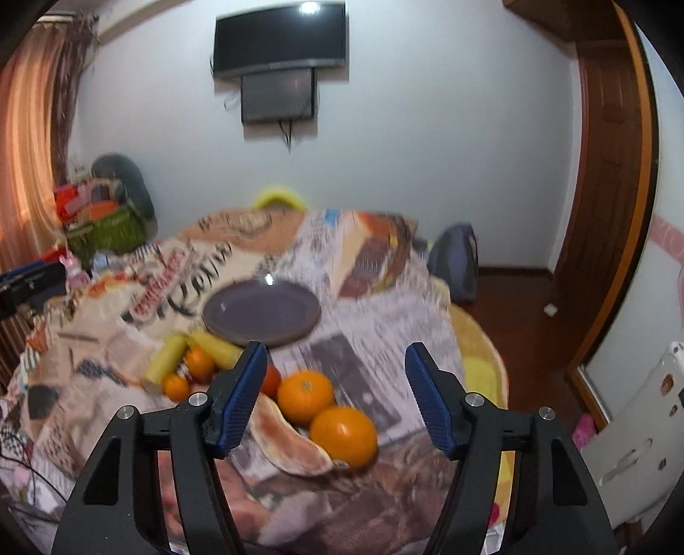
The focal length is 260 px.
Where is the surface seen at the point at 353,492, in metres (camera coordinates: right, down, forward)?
(0.018, 0.199, 0.193)

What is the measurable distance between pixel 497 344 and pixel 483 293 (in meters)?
0.487

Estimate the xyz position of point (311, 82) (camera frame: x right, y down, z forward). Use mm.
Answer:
(-115, -1017, 1055)

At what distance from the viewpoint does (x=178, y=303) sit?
43.7 centimetres

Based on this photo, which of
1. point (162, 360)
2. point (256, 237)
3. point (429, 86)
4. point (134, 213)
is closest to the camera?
point (162, 360)

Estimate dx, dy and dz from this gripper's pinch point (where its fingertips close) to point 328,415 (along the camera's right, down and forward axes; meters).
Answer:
(-0.006, 0.089, 0.099)

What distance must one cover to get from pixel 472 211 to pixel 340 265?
1336 millimetres

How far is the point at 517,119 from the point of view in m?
1.131

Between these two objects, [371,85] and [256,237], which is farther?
[371,85]

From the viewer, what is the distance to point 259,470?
0.202 metres

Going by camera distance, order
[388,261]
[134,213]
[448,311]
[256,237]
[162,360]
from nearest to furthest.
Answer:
[162,360] → [448,311] → [388,261] → [256,237] → [134,213]

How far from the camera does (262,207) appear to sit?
1439mm

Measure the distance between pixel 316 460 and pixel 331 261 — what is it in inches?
16.66

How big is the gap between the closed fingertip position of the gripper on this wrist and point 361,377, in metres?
0.210

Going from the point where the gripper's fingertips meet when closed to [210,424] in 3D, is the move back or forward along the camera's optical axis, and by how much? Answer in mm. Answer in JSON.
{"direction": "back", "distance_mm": 63}

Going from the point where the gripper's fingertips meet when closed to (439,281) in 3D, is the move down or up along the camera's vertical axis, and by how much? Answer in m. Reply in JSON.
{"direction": "up", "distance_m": 0.039}

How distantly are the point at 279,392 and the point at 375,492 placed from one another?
14.8 cm

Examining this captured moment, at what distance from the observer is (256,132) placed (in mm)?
1255

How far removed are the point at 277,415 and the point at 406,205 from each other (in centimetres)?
145.7

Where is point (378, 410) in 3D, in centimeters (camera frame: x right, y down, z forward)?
(5.0, 14.6, 27.5)

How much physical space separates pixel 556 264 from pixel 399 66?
1826 millimetres

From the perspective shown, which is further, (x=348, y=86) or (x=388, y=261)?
(x=348, y=86)

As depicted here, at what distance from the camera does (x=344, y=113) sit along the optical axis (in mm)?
1210

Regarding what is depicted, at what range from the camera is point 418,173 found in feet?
4.511

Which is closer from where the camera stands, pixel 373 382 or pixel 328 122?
pixel 373 382

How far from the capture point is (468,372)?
32.8cm

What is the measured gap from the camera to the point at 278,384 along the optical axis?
0.916 ft
